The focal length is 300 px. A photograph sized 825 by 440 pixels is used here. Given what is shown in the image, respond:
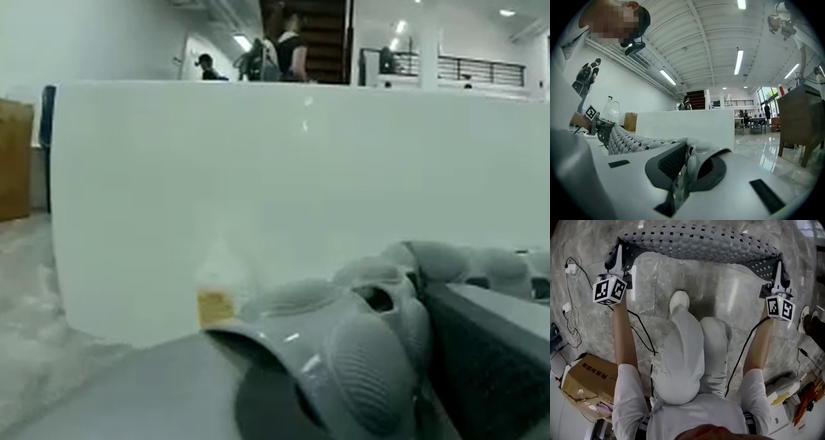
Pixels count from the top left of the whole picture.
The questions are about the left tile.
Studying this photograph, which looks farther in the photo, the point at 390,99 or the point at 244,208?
the point at 244,208

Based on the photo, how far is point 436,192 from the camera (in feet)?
1.703

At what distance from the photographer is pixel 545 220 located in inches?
18.77

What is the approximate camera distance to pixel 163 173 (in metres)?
0.636

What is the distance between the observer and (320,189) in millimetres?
568

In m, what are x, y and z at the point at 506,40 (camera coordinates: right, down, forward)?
(3.708, -2.970, 3.425)

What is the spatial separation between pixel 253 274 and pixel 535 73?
567.3 cm

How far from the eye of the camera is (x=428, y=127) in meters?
0.500

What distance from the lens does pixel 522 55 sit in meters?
3.370

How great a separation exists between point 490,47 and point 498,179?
5.058 metres

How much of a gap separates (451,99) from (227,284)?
1.753ft

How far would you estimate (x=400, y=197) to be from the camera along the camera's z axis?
1.762 ft

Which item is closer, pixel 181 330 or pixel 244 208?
pixel 244 208

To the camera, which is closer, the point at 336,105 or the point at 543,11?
the point at 336,105

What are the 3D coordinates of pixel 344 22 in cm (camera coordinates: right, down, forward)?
(80.5, -285.3, 381.8)

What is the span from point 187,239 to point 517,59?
5.576m

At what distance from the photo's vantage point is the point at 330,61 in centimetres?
415.3
